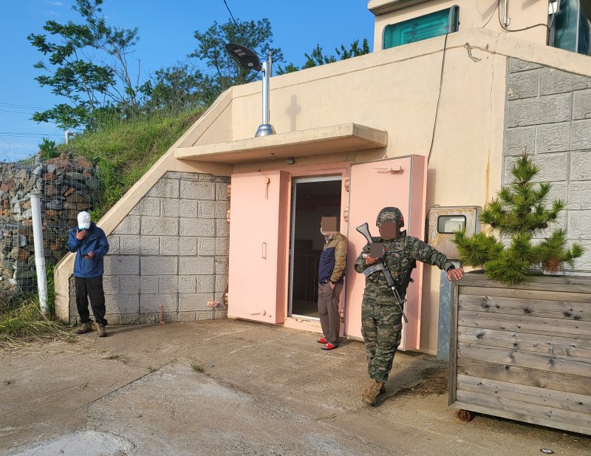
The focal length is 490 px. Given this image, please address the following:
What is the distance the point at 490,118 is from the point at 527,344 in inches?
115

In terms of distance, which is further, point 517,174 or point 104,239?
point 104,239

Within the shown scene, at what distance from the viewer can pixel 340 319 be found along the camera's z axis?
22.0ft

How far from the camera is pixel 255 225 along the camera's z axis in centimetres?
767

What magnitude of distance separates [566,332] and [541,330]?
0.17m

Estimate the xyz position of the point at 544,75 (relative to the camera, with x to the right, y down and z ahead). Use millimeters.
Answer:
(2668, -1628, 5254)

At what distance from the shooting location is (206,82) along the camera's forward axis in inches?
773

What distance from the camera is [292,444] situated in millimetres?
3701

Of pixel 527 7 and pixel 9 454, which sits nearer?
pixel 9 454

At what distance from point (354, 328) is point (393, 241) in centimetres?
224

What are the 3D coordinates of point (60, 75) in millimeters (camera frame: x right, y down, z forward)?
(-8964, -5844, 18766)

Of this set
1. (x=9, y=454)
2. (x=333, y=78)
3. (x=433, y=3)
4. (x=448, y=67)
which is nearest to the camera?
(x=9, y=454)

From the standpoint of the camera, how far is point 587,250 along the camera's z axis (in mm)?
4930

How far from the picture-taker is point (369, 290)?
4.56m

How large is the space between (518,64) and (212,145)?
4278mm

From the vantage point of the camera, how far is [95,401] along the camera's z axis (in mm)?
4496

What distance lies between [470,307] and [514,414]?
86 centimetres

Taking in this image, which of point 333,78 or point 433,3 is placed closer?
point 333,78

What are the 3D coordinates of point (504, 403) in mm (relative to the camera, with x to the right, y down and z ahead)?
(1615, 1350, 3785)

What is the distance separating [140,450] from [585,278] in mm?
3720

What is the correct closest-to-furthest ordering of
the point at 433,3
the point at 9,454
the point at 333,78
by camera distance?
the point at 9,454
the point at 333,78
the point at 433,3

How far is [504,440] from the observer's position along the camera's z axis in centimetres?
376

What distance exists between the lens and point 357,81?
6906 mm
